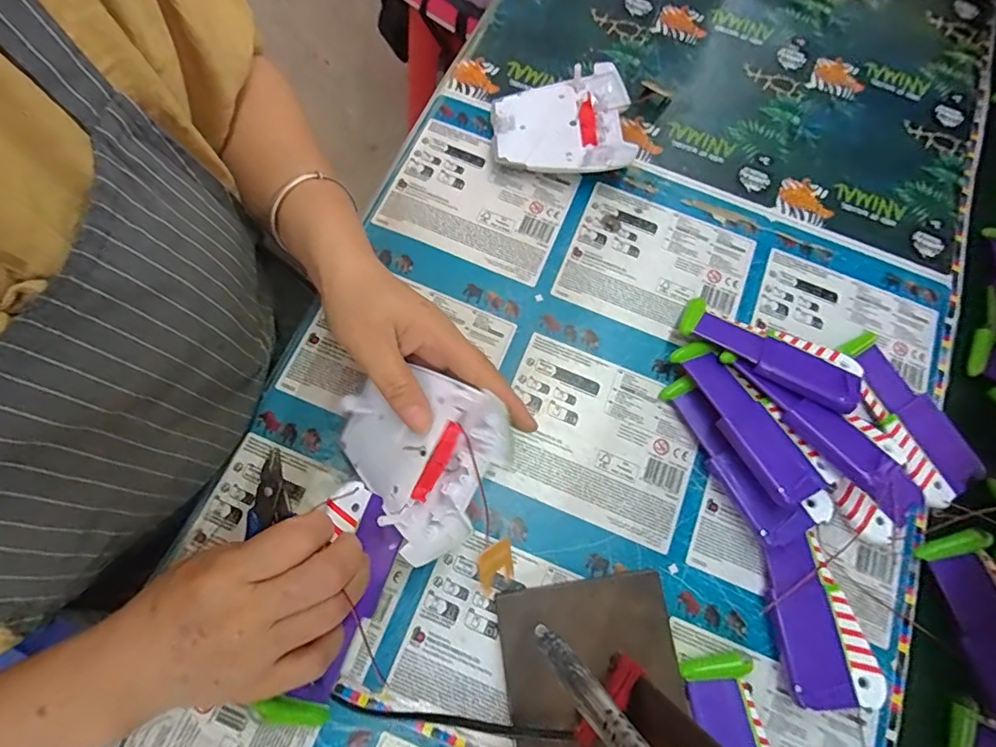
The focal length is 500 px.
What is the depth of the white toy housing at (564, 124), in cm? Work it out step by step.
Endpoints: (493, 146), (638, 147)
Physical size ~ 11.8 cm
Apparent size = sqrt((638 - 493)**2 + (147 - 146)**2) = 145 px
Distance = focal length * physical size / apparent size = 500 * 11.8 / 145 = 40.7 cm
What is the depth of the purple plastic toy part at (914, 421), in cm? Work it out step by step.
Endpoints: (844, 342), (969, 483)
Physical size ~ 13.4 cm
Apparent size = sqrt((969 - 844)**2 + (483 - 342)**2) = 188 px
Distance = focal length * physical size / apparent size = 500 * 13.4 / 188 = 35.6 cm
